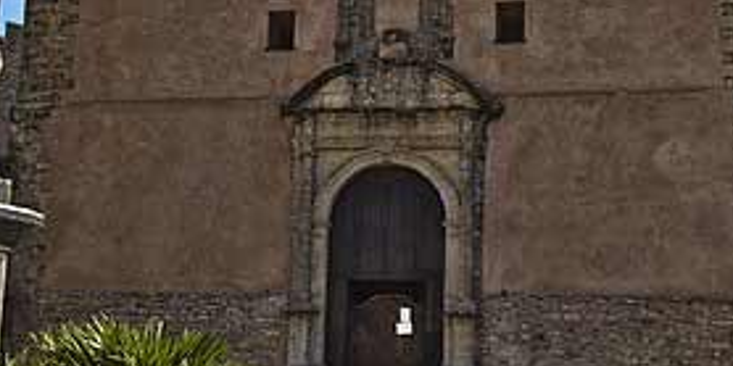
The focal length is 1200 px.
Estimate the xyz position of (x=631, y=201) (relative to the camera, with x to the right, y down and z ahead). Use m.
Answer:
(3.29, 0.23, 14.86)

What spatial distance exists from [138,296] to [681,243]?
23.5 ft

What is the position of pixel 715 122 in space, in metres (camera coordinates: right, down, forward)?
(4.34, -0.75, 14.81)

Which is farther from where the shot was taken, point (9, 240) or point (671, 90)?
point (671, 90)

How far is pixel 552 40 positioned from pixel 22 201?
25.7ft

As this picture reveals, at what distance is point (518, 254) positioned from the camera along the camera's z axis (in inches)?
596

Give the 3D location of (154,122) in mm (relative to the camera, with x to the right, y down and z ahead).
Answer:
(-2954, -847, 16714)

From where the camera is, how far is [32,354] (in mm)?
5292

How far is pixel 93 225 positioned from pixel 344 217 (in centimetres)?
353

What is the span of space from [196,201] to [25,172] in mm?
2812

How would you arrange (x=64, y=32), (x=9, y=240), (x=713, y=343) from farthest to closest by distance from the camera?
(x=64, y=32)
(x=713, y=343)
(x=9, y=240)

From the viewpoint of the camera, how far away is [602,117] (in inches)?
597

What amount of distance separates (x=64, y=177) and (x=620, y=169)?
7.73 m

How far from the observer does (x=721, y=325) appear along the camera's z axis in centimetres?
1435

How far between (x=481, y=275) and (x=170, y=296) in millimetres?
4203

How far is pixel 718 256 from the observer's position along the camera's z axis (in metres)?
14.5

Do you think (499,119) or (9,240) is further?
(499,119)

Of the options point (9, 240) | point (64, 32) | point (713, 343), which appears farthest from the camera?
point (64, 32)

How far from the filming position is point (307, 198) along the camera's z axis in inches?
625

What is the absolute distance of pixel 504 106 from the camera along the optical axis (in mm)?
15553

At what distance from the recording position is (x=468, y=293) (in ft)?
49.7

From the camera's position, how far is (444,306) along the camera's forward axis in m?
15.3

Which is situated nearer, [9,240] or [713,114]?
[9,240]
